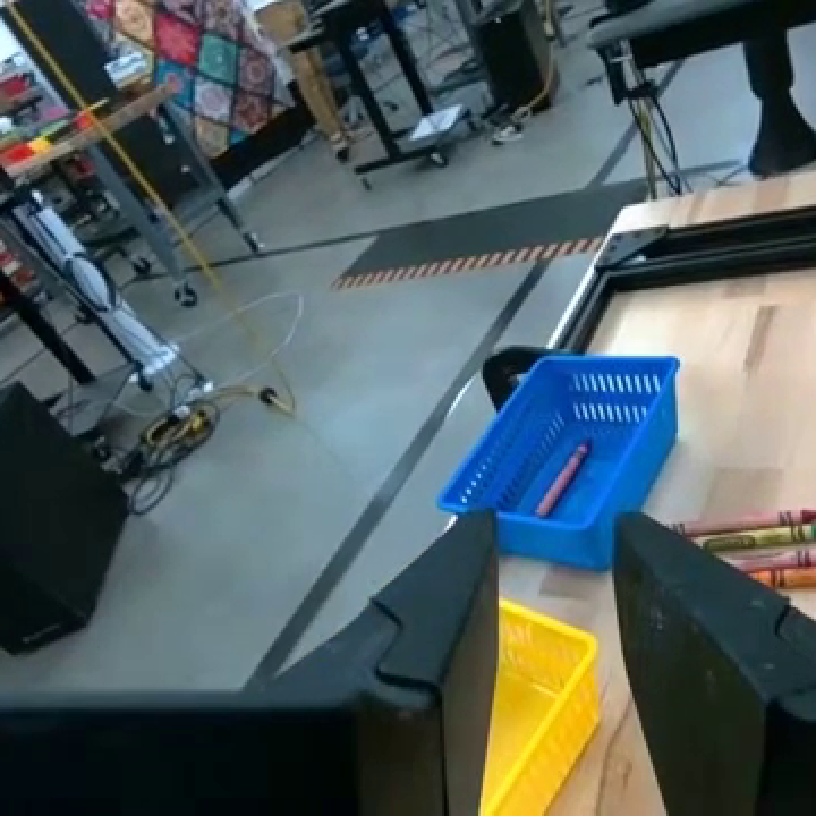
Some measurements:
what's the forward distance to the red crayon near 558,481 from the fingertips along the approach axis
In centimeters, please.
36 centimeters
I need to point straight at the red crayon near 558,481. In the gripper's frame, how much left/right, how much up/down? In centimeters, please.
right by 3 centimeters; down by 16 centimeters
